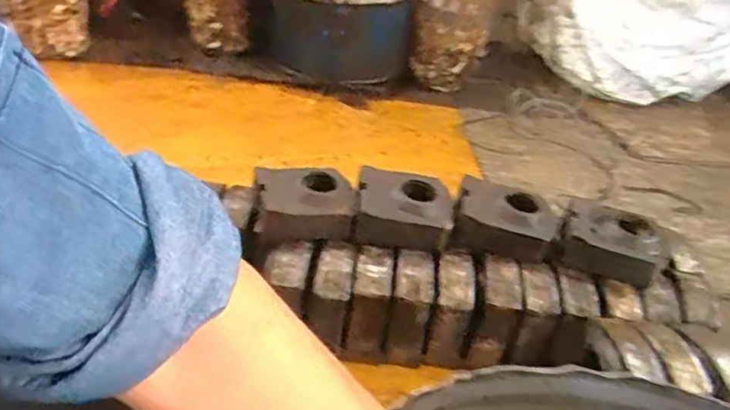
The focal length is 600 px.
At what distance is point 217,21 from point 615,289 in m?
1.936

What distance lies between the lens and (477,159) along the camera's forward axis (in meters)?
1.986

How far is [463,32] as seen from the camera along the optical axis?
2.298 m

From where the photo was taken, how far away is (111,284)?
0.856 feet

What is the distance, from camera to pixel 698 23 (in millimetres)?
2238

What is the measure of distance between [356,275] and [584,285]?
42.9 cm

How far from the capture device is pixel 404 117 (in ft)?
6.783

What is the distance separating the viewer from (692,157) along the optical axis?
2219mm

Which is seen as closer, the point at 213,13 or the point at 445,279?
the point at 445,279

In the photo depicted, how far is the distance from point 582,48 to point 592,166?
0.795 m

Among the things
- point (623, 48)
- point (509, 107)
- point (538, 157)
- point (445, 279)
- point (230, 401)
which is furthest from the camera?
point (623, 48)

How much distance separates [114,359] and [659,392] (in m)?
0.518

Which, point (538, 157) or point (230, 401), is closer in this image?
point (230, 401)

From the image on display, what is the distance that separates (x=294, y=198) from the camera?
1144mm

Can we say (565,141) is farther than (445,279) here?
Yes

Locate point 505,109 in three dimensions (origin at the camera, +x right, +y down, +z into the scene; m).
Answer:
(0.550, -0.375, 2.355)

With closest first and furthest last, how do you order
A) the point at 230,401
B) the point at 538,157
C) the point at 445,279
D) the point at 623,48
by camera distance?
the point at 230,401 → the point at 445,279 → the point at 538,157 → the point at 623,48

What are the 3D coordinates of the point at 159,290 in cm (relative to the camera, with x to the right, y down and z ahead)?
(-9.2, 3.8, 26.8)

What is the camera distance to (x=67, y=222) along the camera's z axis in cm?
24.7

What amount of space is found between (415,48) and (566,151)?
2.452ft

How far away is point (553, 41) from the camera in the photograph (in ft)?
8.893

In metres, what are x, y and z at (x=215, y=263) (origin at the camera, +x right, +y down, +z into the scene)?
(-0.073, 0.028, 0.294)

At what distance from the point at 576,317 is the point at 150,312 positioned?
929 millimetres
